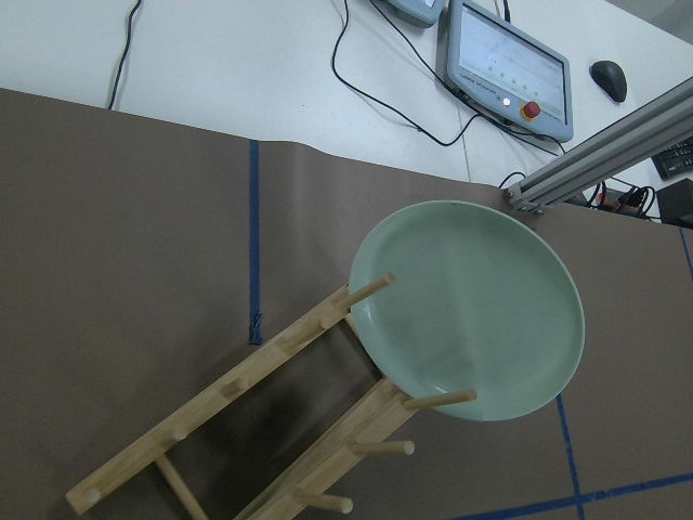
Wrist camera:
Say the depth of the aluminium post at 606,151. Use cm. Answer: 57.5 centimeters
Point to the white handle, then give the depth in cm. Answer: white handle not visible
Estimate the camera's range to the spot at 246,491. Use cm. Answer: 43.2 centimeters
